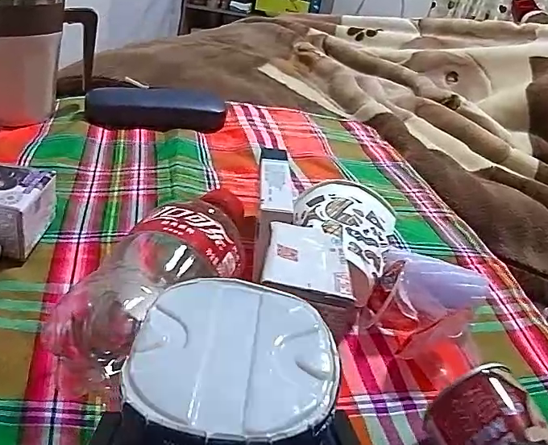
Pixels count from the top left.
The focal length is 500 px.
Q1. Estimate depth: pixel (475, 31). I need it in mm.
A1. 1198 millimeters

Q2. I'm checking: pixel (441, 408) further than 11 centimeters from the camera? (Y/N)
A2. Y

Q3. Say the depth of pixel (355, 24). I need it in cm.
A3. 146.0 centimeters

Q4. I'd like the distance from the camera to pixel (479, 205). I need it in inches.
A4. 24.8 inches

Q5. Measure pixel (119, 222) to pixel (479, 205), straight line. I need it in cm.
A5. 48.8 centimeters

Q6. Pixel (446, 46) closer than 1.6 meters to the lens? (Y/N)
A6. Y

